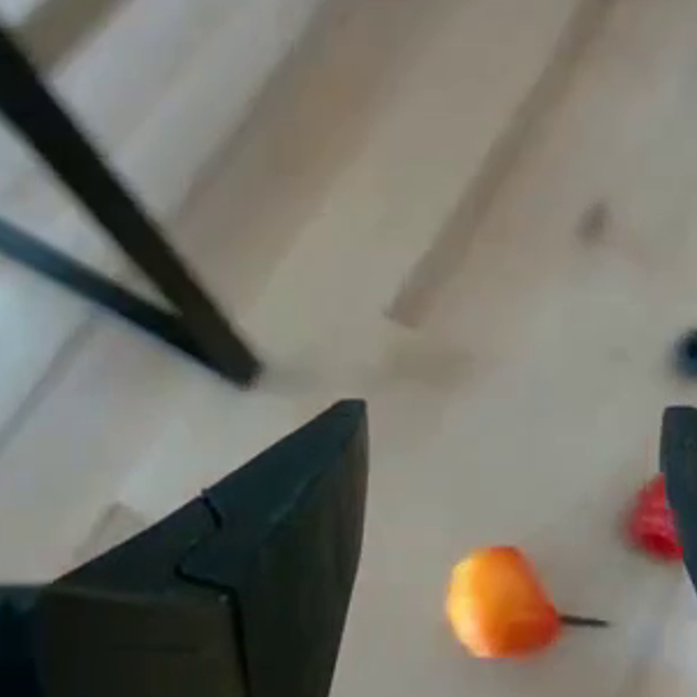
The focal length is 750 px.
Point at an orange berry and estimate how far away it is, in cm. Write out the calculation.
Location: (501, 600)
Edges: (454, 566), (547, 646)
Size in the image = √((547 − 454)² + (646 − 566)²) = 123 px
Actual size ≈ 3.2 cm
Distance from the camera = focal length × actual size / size in the image = 750 × 3.2 / 123 = 19.5 cm
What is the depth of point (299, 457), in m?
0.086
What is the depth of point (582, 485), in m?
0.231
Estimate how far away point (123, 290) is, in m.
0.267
